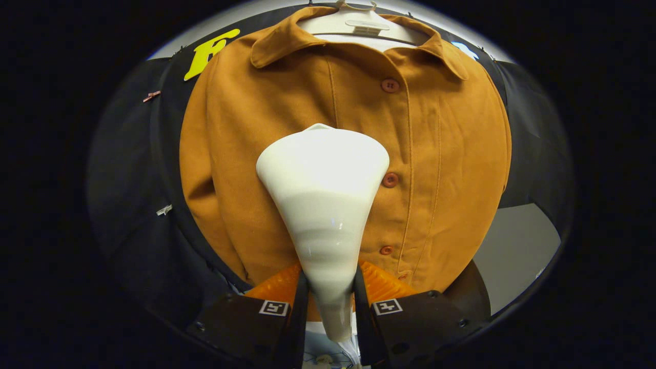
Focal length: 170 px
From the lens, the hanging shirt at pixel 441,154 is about 12.9 cm away.
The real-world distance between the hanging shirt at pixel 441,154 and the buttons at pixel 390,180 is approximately 6.0 cm.
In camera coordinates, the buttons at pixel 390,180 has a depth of 13.8 cm.
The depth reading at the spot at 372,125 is 11.9 cm.
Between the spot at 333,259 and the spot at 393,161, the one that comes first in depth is the spot at 333,259.
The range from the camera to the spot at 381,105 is 11.2 cm.
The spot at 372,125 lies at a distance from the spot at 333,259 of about 11.7 cm.
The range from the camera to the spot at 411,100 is 10.8 cm.
